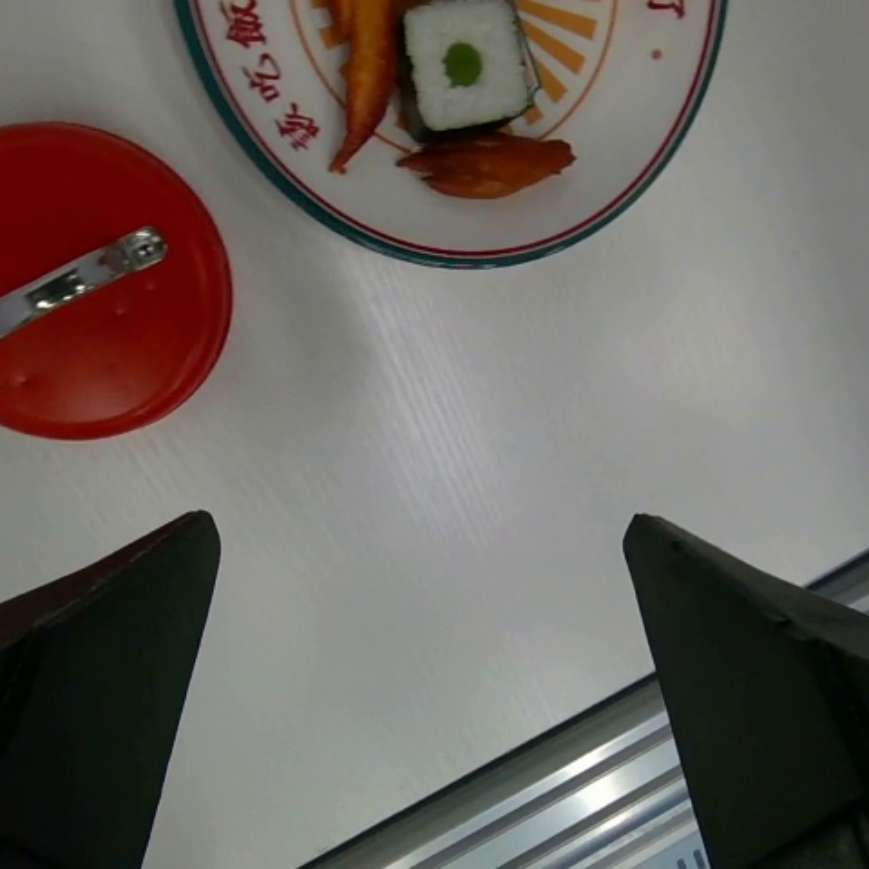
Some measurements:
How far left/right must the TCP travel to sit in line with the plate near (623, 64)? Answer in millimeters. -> Right: 74 mm
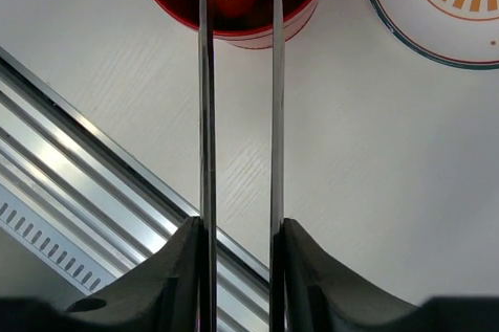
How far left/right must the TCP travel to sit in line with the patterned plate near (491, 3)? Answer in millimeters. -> Right: 194 mm
